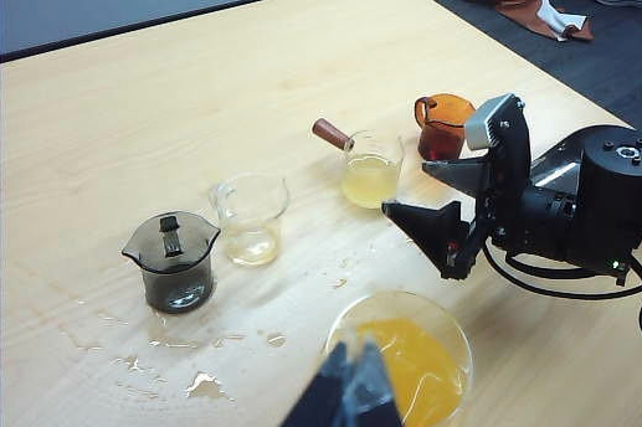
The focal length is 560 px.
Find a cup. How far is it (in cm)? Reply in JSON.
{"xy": [251, 201], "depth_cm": 55.1}
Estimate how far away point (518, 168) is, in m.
0.443
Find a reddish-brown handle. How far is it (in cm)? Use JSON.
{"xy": [323, 129], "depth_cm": 58.4}
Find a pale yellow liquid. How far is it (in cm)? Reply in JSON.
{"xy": [369, 181], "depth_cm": 55.5}
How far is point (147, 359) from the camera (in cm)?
42.1
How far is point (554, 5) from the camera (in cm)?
293.2
